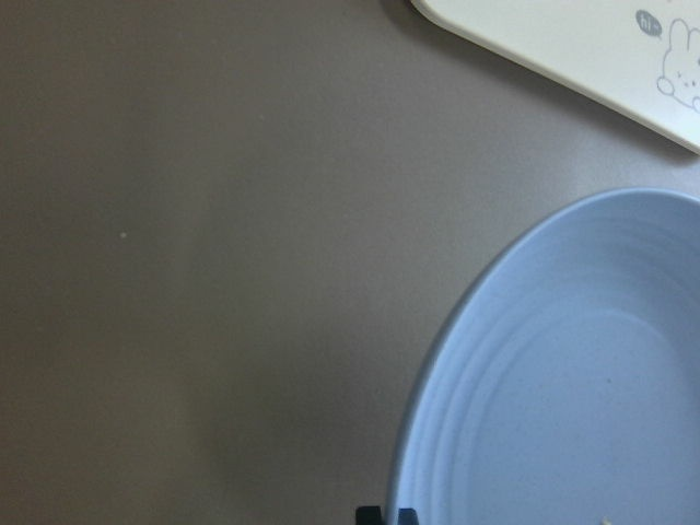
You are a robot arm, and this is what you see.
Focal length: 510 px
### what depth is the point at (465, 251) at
274 mm

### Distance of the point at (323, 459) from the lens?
234 mm

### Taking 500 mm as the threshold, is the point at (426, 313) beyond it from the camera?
No

